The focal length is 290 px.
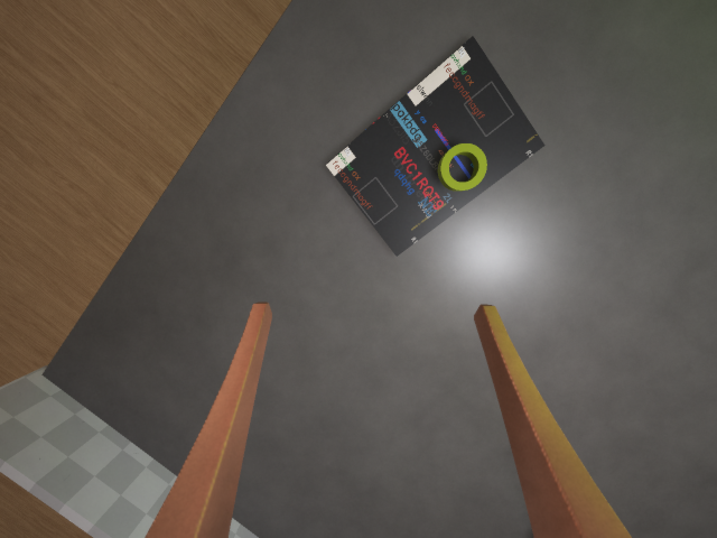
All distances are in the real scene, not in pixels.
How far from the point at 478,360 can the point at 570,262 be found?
0.553ft

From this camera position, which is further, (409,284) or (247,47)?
(247,47)

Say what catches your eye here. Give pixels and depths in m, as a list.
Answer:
- book (418,144): 0.331 m

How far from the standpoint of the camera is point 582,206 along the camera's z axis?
340 mm

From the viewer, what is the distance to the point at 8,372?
4.306ft

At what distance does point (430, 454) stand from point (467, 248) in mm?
312

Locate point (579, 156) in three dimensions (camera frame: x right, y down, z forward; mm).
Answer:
(254, -129, 329)

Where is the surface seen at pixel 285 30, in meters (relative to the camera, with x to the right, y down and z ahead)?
(-0.083, -0.270, 0.325)

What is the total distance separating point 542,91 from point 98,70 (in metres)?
1.406

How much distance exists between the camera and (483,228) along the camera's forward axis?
0.354m

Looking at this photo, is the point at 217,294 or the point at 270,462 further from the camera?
the point at 270,462

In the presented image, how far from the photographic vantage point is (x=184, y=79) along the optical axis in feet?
3.250

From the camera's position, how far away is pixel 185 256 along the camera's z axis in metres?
0.392

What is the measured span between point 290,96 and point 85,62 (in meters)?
1.216

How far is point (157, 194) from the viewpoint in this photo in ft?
3.555

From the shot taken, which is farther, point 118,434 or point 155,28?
point 155,28

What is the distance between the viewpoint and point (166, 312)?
412 mm

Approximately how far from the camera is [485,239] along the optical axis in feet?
1.170
